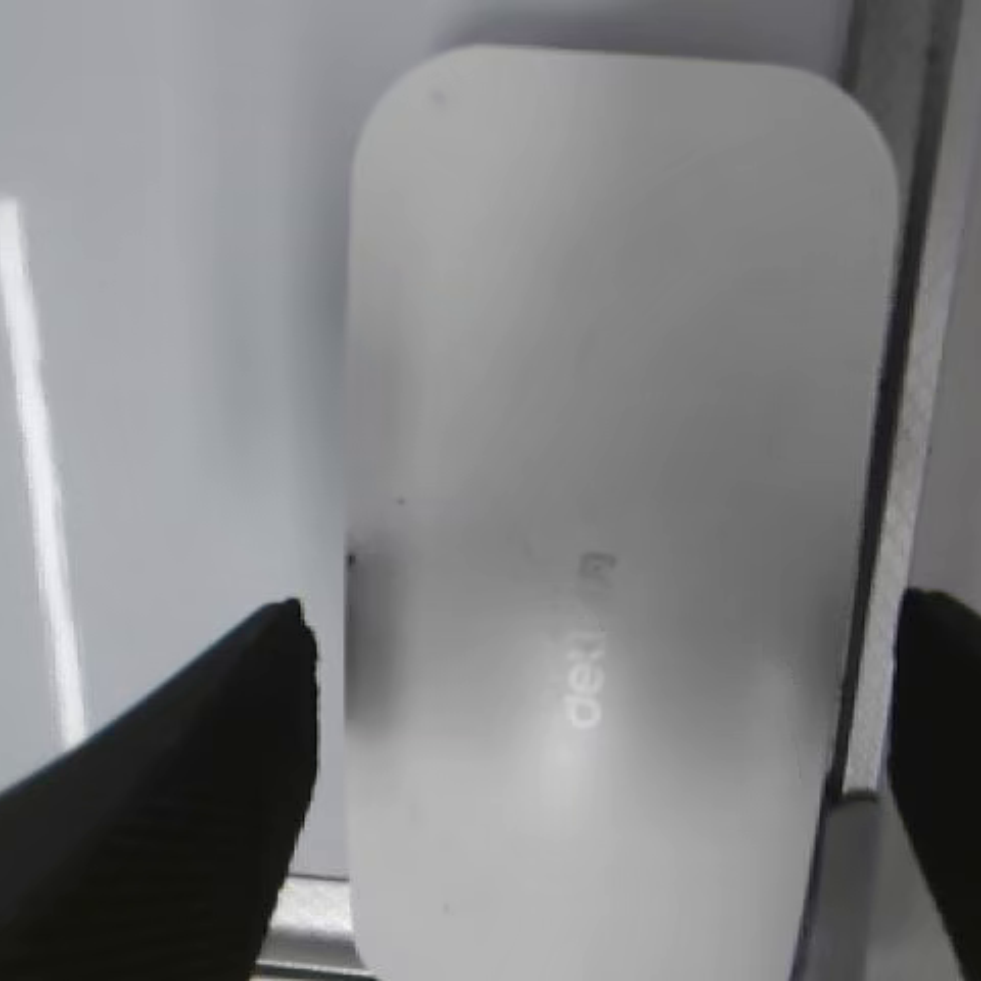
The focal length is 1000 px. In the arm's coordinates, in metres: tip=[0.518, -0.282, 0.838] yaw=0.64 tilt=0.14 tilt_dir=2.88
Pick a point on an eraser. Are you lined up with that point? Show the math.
Eraser: pixel (618, 552)
Going straight down, the gripper lands at: (603, 636)
Error right in the picture ≈ 0.001 m
Error up in the picture ≈ 0.012 m
Picture right, in the arm's axes = (cos(yaw), sin(yaw)) = (cos(0.64), sin(0.64)) = (0.802, 0.597)
Picture up, in the arm's axes = (-sin(yaw), cos(yaw)) = (-0.597, 0.802)
Move = error right * picture right + error up * picture up = 0.001 * (0.802, 0.597) + 0.012 * (-0.597, 0.802) = (-0.006, 0.010) m
New position = tip + move = (0.518, -0.282) + (-0.006, 0.010) = (0.512, -0.272) m
Length of the move = sqrt((-0.006)^2 + 0.010^2) = 0.012 m
Lined up (within 0.02 m)? 0.012 < 0.02, so yes
